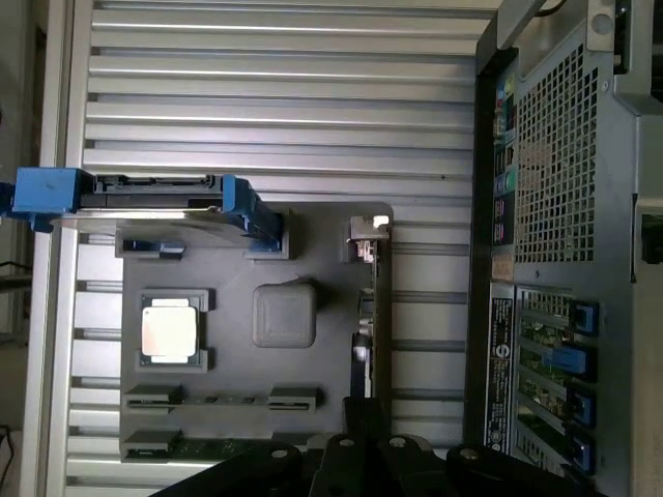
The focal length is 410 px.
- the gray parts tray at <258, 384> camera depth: 32 centimeters
